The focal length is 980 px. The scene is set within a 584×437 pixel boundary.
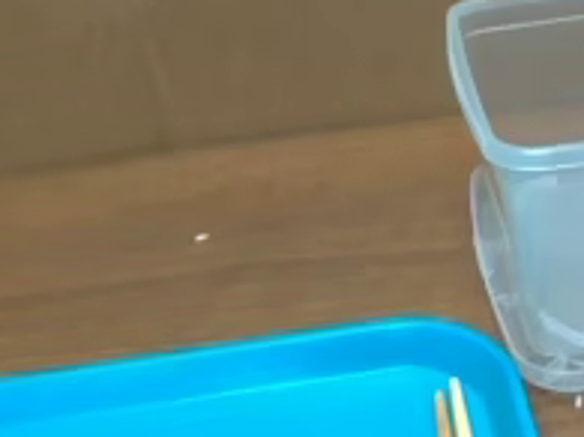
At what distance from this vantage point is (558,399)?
374mm

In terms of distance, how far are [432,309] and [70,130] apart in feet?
1.035

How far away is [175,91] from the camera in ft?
2.079

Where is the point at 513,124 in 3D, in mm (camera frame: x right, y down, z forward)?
(115, -49, 496)

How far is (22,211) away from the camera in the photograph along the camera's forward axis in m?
0.611

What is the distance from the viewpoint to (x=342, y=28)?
1.979ft

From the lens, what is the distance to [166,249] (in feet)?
1.759

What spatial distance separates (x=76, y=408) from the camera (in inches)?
16.54

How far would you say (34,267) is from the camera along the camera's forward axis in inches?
21.49

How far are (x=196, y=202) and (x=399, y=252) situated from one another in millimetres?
146

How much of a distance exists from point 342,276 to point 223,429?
0.377 feet

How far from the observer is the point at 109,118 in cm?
64.8

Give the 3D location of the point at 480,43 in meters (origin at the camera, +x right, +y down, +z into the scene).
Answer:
(0.094, -0.087, 0.473)

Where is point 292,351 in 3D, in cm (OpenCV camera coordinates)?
(0.1, 5.5, 41.5)

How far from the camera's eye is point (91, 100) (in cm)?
64.2

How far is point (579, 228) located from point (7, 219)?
1.251 feet
